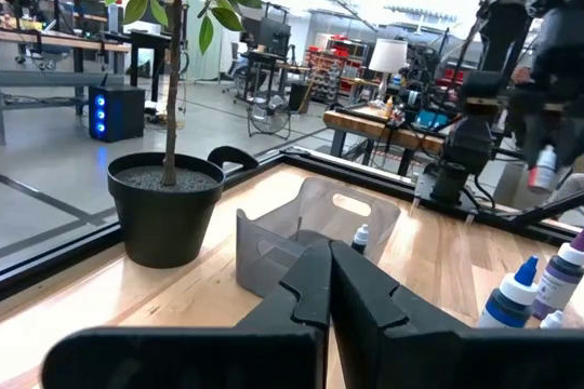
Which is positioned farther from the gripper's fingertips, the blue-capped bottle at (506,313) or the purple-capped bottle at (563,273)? the purple-capped bottle
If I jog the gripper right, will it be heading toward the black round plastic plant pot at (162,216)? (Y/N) N
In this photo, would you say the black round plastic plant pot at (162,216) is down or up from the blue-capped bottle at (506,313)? up
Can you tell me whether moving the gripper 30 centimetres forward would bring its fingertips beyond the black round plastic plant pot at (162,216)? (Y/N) Y
